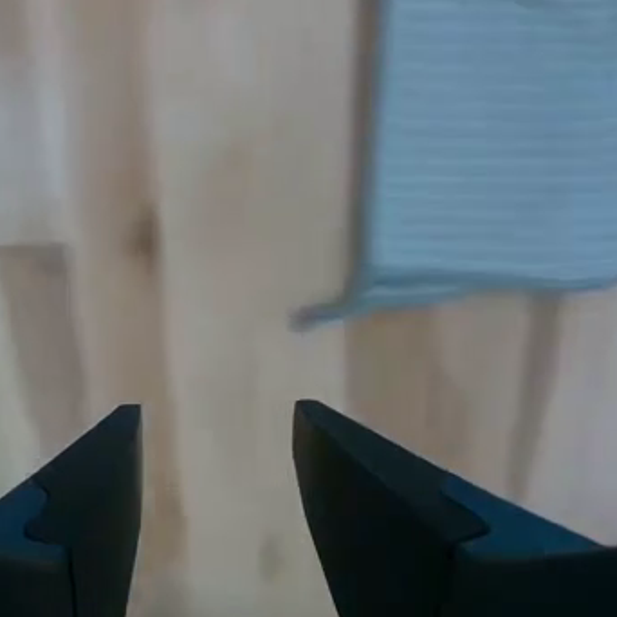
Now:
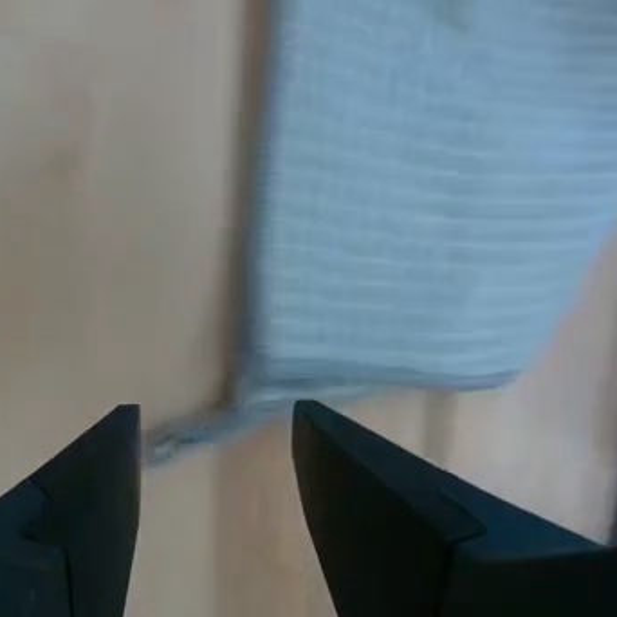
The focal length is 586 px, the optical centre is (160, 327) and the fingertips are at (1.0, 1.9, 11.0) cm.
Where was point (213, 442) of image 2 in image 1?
[343, 319]
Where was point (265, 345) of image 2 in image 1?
[374, 258]
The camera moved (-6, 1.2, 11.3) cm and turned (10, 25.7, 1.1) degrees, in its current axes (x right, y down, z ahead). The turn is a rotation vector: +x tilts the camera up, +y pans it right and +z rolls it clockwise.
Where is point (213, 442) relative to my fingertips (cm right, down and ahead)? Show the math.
Match in image 1: (343, 319)
Lens distortion: small
Corrected for the turn = (343, 319) rotated by (-10, -25.7, -1.1) degrees = (75, 421)
Shift in x = 75 - 213 = -138 px
Pixels from centre = 75 - 160 = -85 px
Depth = (focal length * move right - pixels from centre * move ahead) / shift = (586 * (-6) - (-85) * 11.3) / (-138) = (-3516 - (-960.5)) / (-138) = -2555.5 / (-138) = 18.5 cm
Right of the camera = (x - centre x) * depth / focal length = (213 - 160) * 18.5 / 586 = 1.7 cm
Down from the camera = (y - centre y) * depth / focal length = (442 - 327) * 18.5 / 586 = 3.6 cm
Offset = (right, down, depth) - fingertips = (1.7, 3.6, 18.5) - (1.0, 1.9, 11.0) = (0.7, 1.7, 7.5) cm
Between the fingers? no
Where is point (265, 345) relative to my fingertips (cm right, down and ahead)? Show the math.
Match in image 1: (374, 258)
Lens distortion: small
Corrected for the turn = (374, 258) rotated by (-10, -25.7, -1.1) degrees = (101, 362)
Shift in x = 101 - 265 = -164 px
Pixels from centre = 101 - 160 = -59 px
Depth = (focal length * move right - pixels from centre * move ahead) / shift = (586 * (-6) - (-59) * 11.3) / (-164) = (-3516 - (-666.7)) / (-164) = -2849.3 / (-164) = 17.4 cm
Right of the camera = (x - centre x) * depth / focal length = (265 - 160) * 17.4 / 586 = 3.1 cm
Down from the camera = (y - centre y) * depth / focal length = (345 - 327) * 17.4 / 586 = 0.5 cm
Offset = (right, down, depth) - fingertips = (3.1, 0.5, 17.4) - (1.0, 1.9, 11.0) = (2.1, -1.4, 6.4) cm
Between the fingers? no
